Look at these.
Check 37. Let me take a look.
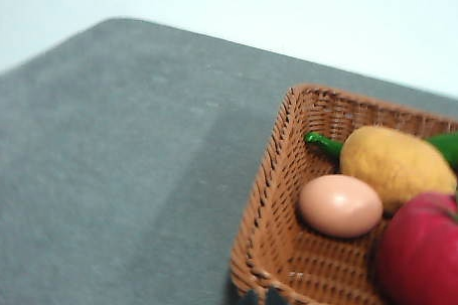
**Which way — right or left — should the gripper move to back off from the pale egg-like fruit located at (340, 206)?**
left

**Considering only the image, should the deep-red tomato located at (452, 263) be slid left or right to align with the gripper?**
left

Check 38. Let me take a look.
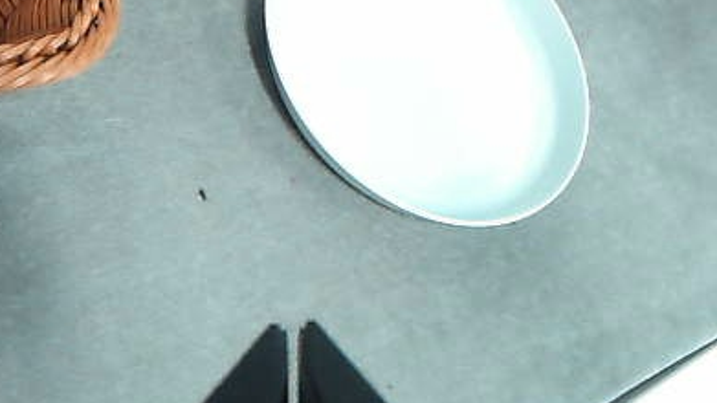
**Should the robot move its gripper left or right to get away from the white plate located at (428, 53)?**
left

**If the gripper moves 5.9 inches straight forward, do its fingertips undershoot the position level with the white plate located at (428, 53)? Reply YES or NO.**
YES

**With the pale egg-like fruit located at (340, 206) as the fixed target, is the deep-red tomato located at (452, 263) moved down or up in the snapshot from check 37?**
up

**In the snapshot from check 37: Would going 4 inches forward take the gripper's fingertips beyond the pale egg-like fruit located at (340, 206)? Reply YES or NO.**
NO

